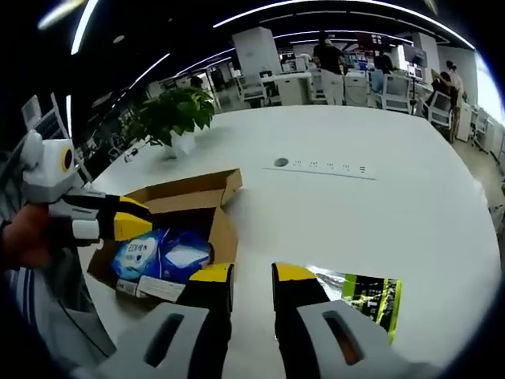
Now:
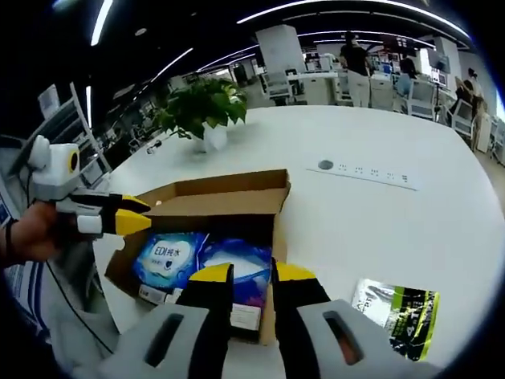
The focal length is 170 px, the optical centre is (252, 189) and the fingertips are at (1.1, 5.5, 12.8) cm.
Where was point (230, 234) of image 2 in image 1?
[185, 228]
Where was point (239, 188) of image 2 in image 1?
[200, 188]
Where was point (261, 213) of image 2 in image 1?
[206, 207]
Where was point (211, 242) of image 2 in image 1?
[171, 236]
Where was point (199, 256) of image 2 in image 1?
[161, 248]
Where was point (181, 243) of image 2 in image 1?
[149, 239]
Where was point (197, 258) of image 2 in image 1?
[159, 250]
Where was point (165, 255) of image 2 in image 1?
[136, 251]
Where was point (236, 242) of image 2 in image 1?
[189, 233]
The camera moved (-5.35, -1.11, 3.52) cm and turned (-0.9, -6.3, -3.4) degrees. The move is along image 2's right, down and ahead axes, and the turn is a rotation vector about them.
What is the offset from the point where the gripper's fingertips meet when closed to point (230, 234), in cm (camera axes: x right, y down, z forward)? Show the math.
Match in image 1: (185, 228)
Lens distortion: too large to triangulate
Estimated depth ~ 24.0 cm
Right of the camera ~ -3.1 cm
Down from the camera ~ 6.6 cm
Offset = (right, down, depth) - fingertips = (-3.1, 6.6, 24.0) - (1.1, 5.5, 12.8) = (-4.2, 1.1, 11.2) cm
If I closed now, would that point be between the fingertips? no
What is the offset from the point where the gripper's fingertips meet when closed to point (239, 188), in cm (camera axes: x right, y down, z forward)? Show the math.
Match in image 1: (200, 188)
Lens distortion: too large to triangulate
Estimated depth ~ 37.7 cm
Right of the camera = (x - centre x) * depth / focal length = (239 - 252) * 37.7 / 170 = -2.9 cm
Down from the camera = (y - centre y) * depth / focal length = (188 - 189) * 37.7 / 170 = -0.2 cm
Offset = (right, down, depth) - fingertips = (-2.9, -0.2, 37.7) - (1.1, 5.5, 12.8) = (-4.0, -5.7, 24.9) cm
If I closed now, would that point be between the fingertips? no
